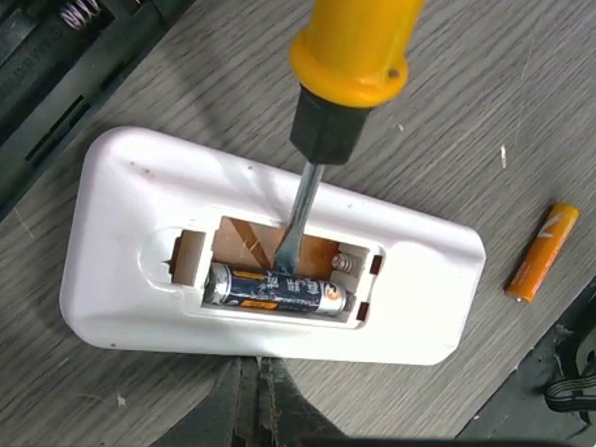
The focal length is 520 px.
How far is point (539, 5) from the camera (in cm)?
17.7
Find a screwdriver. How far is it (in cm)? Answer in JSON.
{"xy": [349, 54], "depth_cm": 7.4}
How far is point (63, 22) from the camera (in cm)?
9.7
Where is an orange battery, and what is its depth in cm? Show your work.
Position in the image: (552, 234)
Edge pixels: (516, 299), (569, 205)
Apparent size = √((569 − 516)² + (299 − 205)²) = 108 px
Physical size ≈ 4.4 cm
Distance from the camera = focal length × physical size ÷ apparent size = 520 × 4.4 ÷ 108 = 21.2 cm
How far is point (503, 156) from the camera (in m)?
0.190
